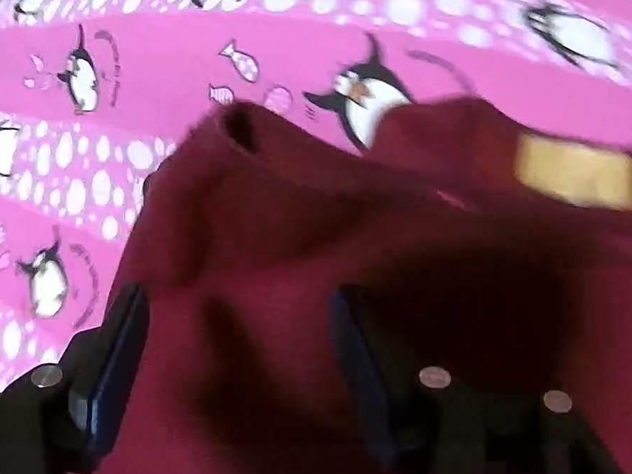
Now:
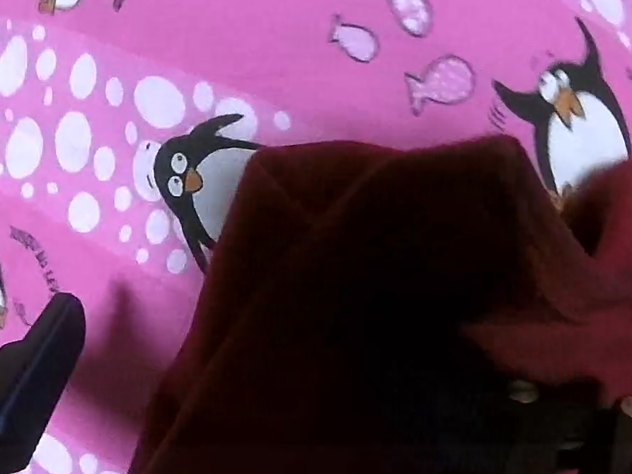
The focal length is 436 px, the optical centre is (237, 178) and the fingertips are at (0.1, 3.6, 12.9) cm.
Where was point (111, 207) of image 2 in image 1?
[124, 222]
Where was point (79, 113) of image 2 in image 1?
[103, 170]
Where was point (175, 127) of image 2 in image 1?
[149, 167]
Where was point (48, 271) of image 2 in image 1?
[91, 265]
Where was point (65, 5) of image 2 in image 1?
[88, 109]
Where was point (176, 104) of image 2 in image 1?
[148, 154]
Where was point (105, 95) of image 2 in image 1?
[114, 157]
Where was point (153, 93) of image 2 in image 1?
[136, 150]
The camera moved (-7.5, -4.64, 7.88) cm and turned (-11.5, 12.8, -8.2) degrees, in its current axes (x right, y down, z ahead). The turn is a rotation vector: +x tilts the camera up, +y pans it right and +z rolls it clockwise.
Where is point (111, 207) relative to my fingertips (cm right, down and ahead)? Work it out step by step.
Same point in image 1: (124, 222)
Lens distortion: small
With the camera's turn undone = (124, 222) rotated by (11.5, -12.8, 8.2) degrees = (12, 108)
Disparity in x = 12 - 111 = -99 px
Pixels from centre = 12 - 237 = -225 px
Depth = (focal length * move right - pixels from centre * move ahead) / disparity = (436 * (-7.5) - (-225) * 7.88) / (-99) = (-3270 - (-1773)) / (-99) = -1497 / (-99) = 15.1 cm
Right of the camera = (x - centre x) * depth / focal length = (111 - 237) * 15.1 / 436 = -4.4 cm
Down from the camera = (y - centre y) * depth / focal length = (207 - 178) * 15.1 / 436 = 1.0 cm
Offset = (right, down, depth) - fingertips = (-4.4, 1.0, 15.1) - (0.1, 3.6, 12.9) = (-4.5, -2.6, 2.2) cm
Is that point where the fingertips would close? no
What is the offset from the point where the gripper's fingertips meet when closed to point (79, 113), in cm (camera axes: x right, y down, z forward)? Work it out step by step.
Same point in image 1: (103, 170)
Lens distortion: small
With the camera's turn undone = (103, 170) rotated by (11.5, -12.8, 8.2) degrees = (-10, 46)
Disparity in x = -10 - 79 = -89 px
Pixels from centre = -10 - 237 = -247 px
Depth = (focal length * move right - pixels from centre * move ahead) / disparity = (436 * (-7.5) - (-247) * 7.88) / (-89) = (-3270 - (-1946.36)) / (-89) = -1323.64 / (-89) = 14.9 cm
Right of the camera ≈ -5.7 cm
Down from the camera ≈ -2.4 cm
Offset = (right, down, depth) - fingertips = (-5.7, -2.4, 14.9) - (0.1, 3.6, 12.9) = (-5.8, -6.0, 2.0) cm
Is that point where the fingertips would close? no
